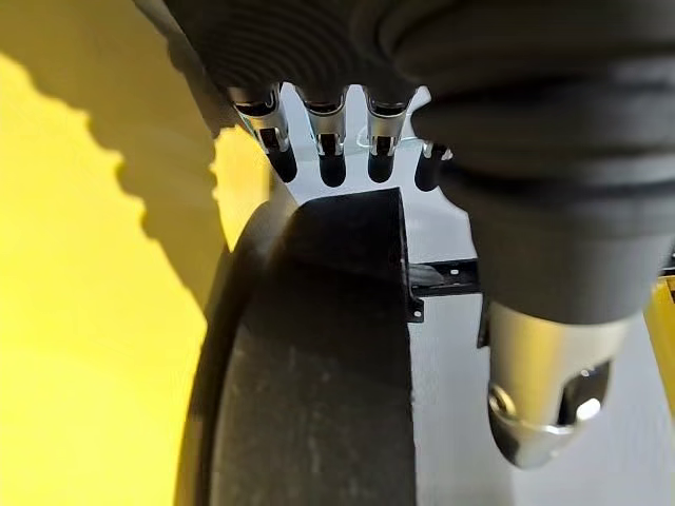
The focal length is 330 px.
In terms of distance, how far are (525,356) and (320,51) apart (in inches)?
3.11

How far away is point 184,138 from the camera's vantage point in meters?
0.080

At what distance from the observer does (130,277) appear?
0.200 ft

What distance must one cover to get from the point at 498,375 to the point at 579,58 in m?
0.064

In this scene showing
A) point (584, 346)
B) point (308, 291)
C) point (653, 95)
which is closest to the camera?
point (653, 95)

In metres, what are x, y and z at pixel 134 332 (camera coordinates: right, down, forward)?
(-0.038, 0.011, 0.061)

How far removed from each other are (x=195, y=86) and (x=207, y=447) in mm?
90

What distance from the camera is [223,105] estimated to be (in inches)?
3.98

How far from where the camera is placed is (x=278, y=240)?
0.395 feet

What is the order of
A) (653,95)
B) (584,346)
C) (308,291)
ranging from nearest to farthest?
(653,95) < (584,346) < (308,291)

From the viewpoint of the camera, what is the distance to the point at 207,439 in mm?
75

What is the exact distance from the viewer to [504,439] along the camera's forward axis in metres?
0.088

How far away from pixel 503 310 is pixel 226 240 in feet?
0.238

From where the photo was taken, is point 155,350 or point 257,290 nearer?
point 155,350

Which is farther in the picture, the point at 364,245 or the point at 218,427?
the point at 364,245

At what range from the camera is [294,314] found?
0.091 meters

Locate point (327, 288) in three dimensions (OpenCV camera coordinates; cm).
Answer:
(-0.5, 0.5, 9.7)

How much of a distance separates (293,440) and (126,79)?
81mm

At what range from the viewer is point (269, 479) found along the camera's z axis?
0.067 m

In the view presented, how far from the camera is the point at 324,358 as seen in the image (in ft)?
0.268

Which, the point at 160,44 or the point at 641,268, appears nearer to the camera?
the point at 641,268

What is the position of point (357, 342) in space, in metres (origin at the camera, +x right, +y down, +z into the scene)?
(0.003, 0.018, 0.085)
